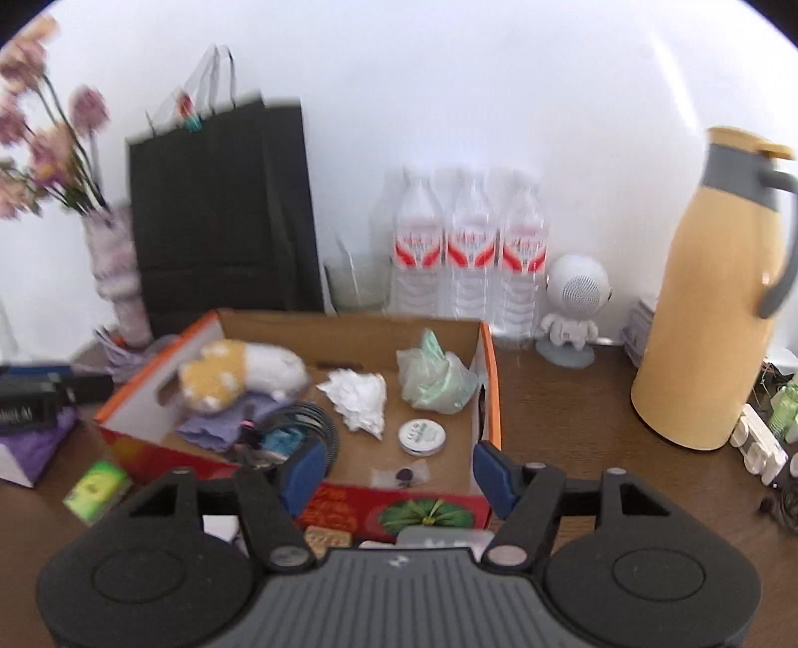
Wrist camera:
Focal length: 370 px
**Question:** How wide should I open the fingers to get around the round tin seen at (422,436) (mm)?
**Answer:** 42 mm

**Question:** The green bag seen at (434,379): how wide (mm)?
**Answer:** 79 mm

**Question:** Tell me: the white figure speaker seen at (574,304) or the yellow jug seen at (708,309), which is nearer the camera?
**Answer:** the yellow jug

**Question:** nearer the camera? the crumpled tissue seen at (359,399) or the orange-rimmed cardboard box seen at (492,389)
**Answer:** the orange-rimmed cardboard box

